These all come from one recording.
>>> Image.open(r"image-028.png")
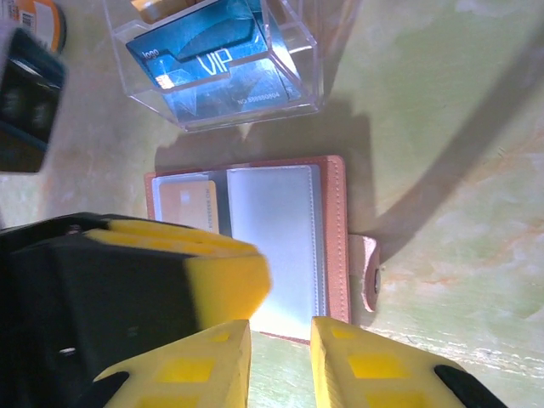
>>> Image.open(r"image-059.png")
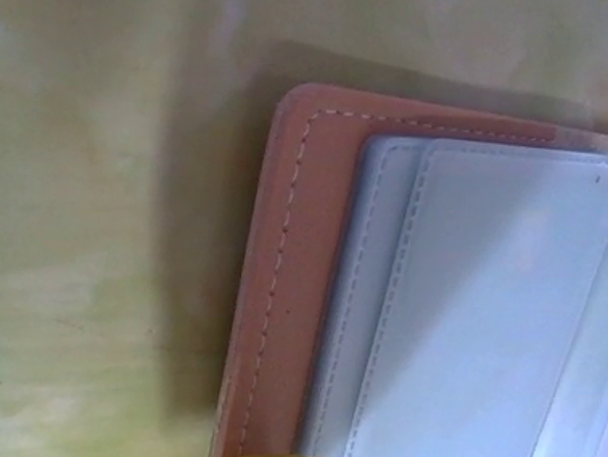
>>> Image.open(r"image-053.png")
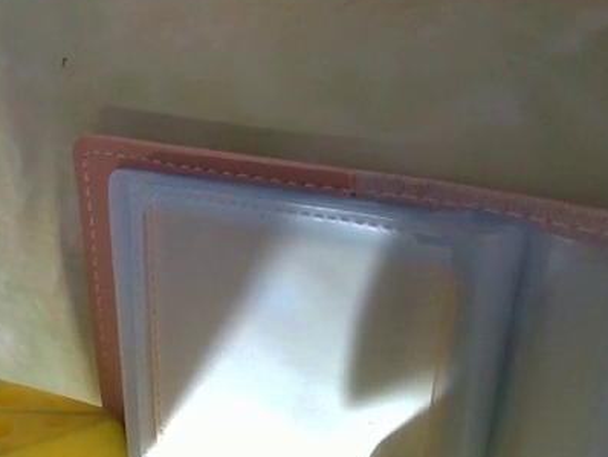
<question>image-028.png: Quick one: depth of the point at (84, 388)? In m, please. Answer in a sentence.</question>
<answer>That's 0.095 m.</answer>
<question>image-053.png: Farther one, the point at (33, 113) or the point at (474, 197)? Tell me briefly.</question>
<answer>Looks like the point at (33, 113).</answer>
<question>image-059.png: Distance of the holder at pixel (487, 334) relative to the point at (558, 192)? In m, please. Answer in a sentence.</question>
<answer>The distance is about 0.027 m.</answer>
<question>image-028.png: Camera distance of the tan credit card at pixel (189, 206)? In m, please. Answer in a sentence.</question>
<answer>Its depth is about 0.220 m.</answer>
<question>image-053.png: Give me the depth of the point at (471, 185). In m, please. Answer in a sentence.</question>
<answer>It's roughly 0.084 m from the lens.</answer>
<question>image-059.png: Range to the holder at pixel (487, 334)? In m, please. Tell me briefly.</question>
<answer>0.112 m from the camera.</answer>
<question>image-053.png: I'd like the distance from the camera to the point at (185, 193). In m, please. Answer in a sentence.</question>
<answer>The camera is 0.098 m from the point at (185, 193).</answer>
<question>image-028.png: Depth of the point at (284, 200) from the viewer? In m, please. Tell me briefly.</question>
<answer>0.180 m.</answer>
